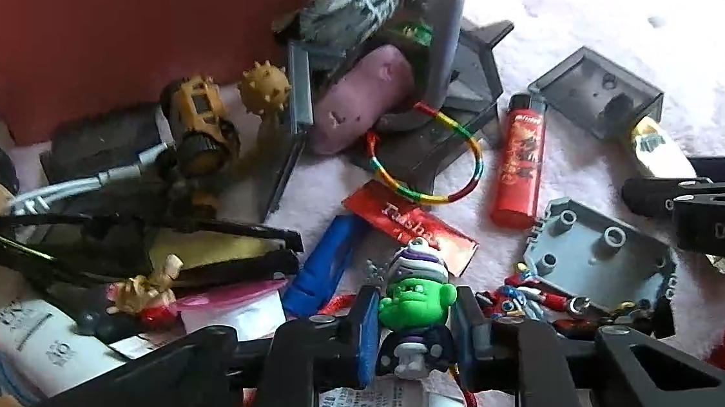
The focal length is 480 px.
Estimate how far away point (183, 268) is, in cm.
16.6
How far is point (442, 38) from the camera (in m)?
0.210
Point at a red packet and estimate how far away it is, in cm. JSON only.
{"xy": [415, 226], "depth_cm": 19.2}
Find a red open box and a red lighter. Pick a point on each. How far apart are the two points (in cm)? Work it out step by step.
Red open box: pixel (215, 0), depth ≈ 20.4 cm
Red lighter: pixel (519, 161), depth ≈ 21.8 cm
Offset in the image plane ≈ 16.3 cm
Depth offset = 21.8 - 20.4 = 1.4 cm
Distance = √(offset in the image plane² + depth offset²) = √(16.3² + 1.4²) = 16.4 cm
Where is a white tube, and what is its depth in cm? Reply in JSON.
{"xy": [41, 335], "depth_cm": 12.8}
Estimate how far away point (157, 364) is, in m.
0.075
